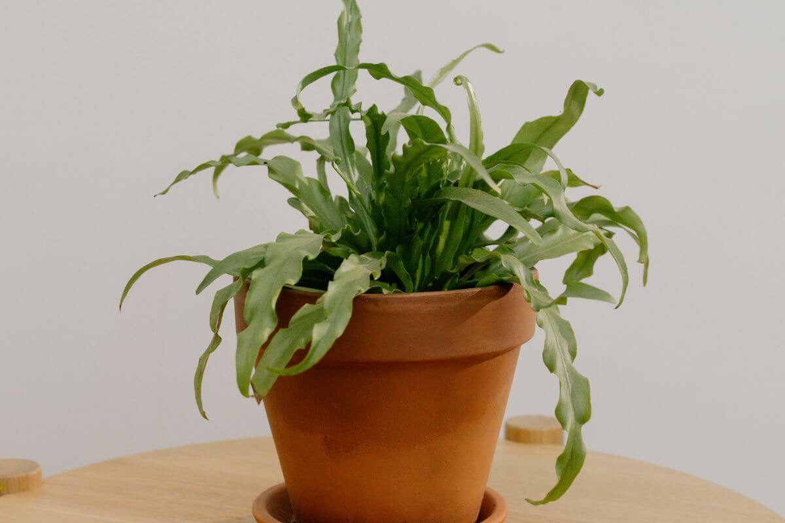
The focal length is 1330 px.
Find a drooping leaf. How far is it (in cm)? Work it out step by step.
Pixel: (568, 397)
Edge pixels: (557, 306), (569, 487)
Size in the image = √((569 − 557)² + (487 − 306)²) = 181 px
Real size ≈ 8.7 cm
Depth = focal length × real size / size in the image = 1330 × 8.7 / 181 = 63.9 cm
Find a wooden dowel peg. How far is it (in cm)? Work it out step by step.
Pixel: (534, 429)
Edge pixels: (504, 428), (564, 432)
Size in the image = √((564 − 504)² + (432 − 428)²) = 60 px
Real size ≈ 4.2 cm
Depth = focal length × real size / size in the image = 1330 × 4.2 / 60 = 93.1 cm
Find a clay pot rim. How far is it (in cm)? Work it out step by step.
Pixel: (420, 295)
Edge pixels: (286, 292), (519, 286)
Size in the image = √((519 − 286)² + (292 − 286)²) = 233 px
Real size ≈ 11.2 cm
Depth = focal length × real size / size in the image = 1330 × 11.2 / 233 = 63.9 cm
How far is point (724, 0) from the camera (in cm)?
120.7
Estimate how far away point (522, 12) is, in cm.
120.3
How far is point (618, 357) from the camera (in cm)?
125.4
